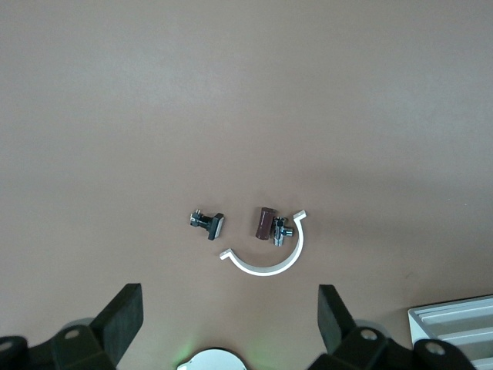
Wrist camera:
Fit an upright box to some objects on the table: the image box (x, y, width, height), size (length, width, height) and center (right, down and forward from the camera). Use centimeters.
brown plastic block: [256, 207, 21, 33]; [6.0, 2.9, 2.5]; [3.9, 7.6, 60.5] cm
black metal connector: [190, 210, 34, 30]; [6.4, 5.1, 2.7]; [-8.1, 8.1, 60.9] cm
white curved plastic strip: [220, 210, 87, 67]; [19.5, 9.5, 2.4]; [5.2, 13.7, 61.7] cm

